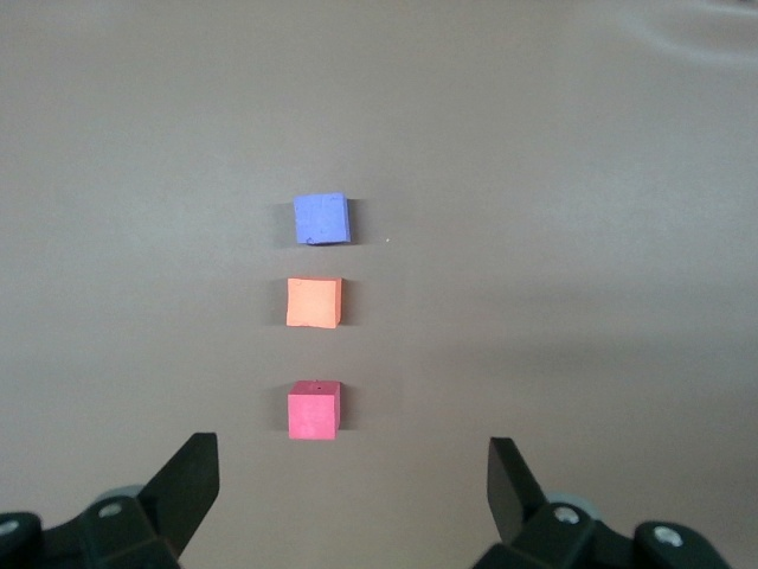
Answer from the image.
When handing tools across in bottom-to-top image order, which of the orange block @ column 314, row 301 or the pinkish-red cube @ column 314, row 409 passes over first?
the pinkish-red cube

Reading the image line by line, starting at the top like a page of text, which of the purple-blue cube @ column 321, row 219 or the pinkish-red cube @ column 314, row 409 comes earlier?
the purple-blue cube

